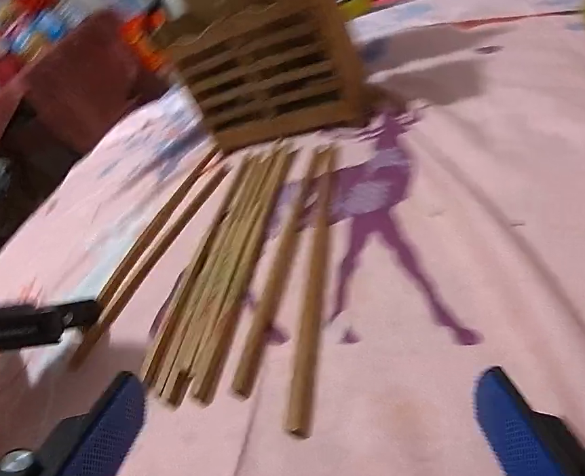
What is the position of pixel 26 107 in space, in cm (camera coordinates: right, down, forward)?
(-117.2, -58.3, 150.8)

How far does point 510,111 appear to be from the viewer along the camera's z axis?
24.3cm

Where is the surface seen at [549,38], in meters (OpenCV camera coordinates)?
(0.238, -0.192, 0.306)

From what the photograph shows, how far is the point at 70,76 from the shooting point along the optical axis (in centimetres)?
163.1

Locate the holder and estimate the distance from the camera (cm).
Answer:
[269,47], 29.9 cm

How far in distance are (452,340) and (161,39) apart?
0.319 meters

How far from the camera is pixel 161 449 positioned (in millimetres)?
164

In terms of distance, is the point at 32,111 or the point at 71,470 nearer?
the point at 71,470

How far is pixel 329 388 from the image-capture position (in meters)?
0.157

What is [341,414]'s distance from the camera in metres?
0.146

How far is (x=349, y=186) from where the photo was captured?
25.3cm

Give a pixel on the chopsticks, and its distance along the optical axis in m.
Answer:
(236, 264), 0.239 m

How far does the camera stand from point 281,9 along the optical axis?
0.895 ft

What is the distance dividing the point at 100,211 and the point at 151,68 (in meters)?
1.993

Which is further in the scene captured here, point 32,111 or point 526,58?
point 32,111

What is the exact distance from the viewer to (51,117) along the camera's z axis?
5.043 feet

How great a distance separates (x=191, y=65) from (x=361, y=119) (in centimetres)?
15.1

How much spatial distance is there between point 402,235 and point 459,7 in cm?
41.5

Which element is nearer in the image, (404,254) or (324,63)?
(404,254)
